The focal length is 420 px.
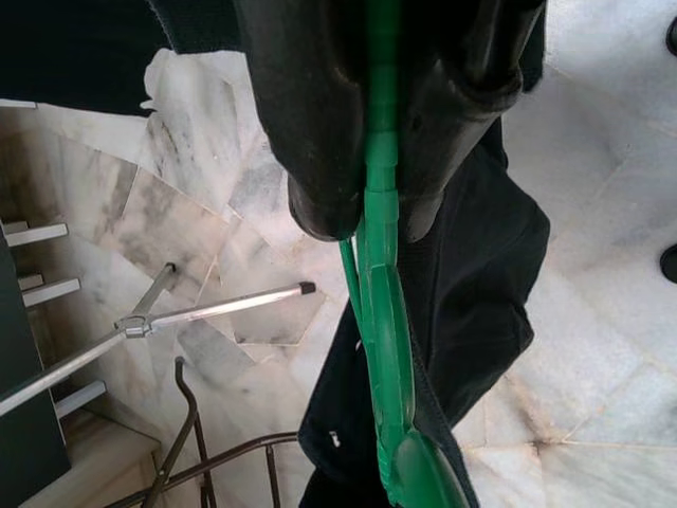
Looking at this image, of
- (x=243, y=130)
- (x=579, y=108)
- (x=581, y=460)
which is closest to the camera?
(x=579, y=108)

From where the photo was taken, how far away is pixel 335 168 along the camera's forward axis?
2.55 inches

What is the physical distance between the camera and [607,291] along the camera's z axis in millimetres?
650

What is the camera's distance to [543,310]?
70.6 centimetres

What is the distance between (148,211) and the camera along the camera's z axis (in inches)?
43.93

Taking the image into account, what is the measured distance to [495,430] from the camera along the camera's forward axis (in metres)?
0.809

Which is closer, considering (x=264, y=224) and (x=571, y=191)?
(x=571, y=191)

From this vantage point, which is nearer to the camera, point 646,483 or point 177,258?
point 646,483

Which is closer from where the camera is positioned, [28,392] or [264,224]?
[28,392]

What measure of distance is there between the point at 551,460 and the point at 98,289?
4.212ft

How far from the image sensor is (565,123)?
0.619 m

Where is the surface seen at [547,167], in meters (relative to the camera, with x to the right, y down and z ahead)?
(0.321, -0.140, 0.646)

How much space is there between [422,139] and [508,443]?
2.915 ft

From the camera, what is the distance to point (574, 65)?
0.595 m

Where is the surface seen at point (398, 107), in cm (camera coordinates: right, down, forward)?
(0.9, -2.2, 6.1)

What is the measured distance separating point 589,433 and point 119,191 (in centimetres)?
122.9

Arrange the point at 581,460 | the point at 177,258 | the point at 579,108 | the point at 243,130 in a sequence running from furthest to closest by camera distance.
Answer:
1. the point at 177,258
2. the point at 243,130
3. the point at 581,460
4. the point at 579,108

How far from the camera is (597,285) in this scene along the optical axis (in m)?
0.656

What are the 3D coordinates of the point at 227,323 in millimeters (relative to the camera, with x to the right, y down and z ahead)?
(-290, 168, 1085)

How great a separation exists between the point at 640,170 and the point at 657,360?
0.964 feet

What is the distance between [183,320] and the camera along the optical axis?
825 mm

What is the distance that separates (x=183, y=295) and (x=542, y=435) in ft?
2.974

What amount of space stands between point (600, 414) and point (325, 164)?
0.830 meters
